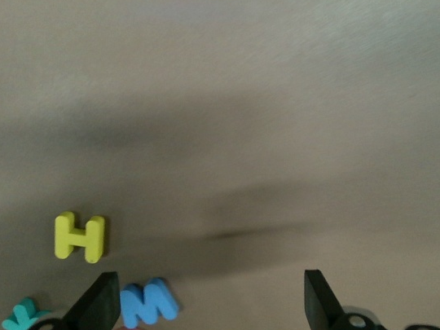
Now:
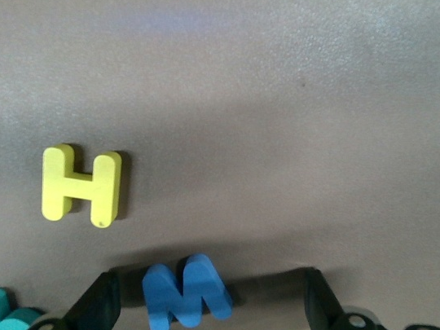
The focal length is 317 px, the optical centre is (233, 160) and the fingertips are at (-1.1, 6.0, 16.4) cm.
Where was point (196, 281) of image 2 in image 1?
[152, 296]
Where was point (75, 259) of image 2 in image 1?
[76, 281]
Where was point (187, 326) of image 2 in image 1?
[149, 323]
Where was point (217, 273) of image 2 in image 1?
[167, 290]
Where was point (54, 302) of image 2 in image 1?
[63, 307]
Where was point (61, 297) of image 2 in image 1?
[68, 304]
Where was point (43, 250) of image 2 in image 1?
[55, 275]
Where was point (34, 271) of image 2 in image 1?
[50, 288]
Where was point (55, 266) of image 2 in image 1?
[63, 284]
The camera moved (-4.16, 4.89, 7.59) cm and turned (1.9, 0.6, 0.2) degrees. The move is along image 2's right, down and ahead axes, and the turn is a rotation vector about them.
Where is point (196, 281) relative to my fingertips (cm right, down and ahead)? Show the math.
In image 1: (152, 296)
Lens distortion: small
Corrected for the turn = (152, 296) rotated by (-1.9, -0.6, -0.2) degrees = (148, 309)
Disparity in x = 148 − 196 = -48 px
Pixels from centre = 148 − 233 = -85 px
Depth = (focal length × move right − pixels from centre × move ahead) / disparity = (317 × (-4.16) − (-85) × 7.59) / (-48) = (-1318.72 − (-645.15)) / (-48) = -673.57 / (-48) = 14.0 cm
Right of the camera = (x − centre x) × depth / focal length = (196 − 233) × 14.0 / 317 = -1.6 cm
Down from the camera = (y − centre y) × depth / focal length = (281 − 160) × 14.0 / 317 = 5.3 cm
Offset = (right, down, depth) − fingertips = (-1.6, 5.3, 14.0) − (-1.1, 6.0, 16.4) = (-0.5, -0.7, -2.4) cm
Between the fingers? yes
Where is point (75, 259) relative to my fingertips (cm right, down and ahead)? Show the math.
In image 1: (76, 281)
Lens distortion: small, but the parallax is too slight for a reliable depth
Depth ≈ 14.5 cm
Right of the camera = (x − centre x) × depth / focal length = (75 − 233) × 14.5 / 317 = -7.2 cm
Down from the camera = (y − centre y) × depth / focal length = (259 − 160) × 14.5 / 317 = 4.5 cm
Offset = (right, down, depth) − fingertips = (-7.2, 4.5, 14.5) − (-1.1, 6.0, 16.4) = (-6.1, -1.5, -1.9) cm
Between the fingers? no
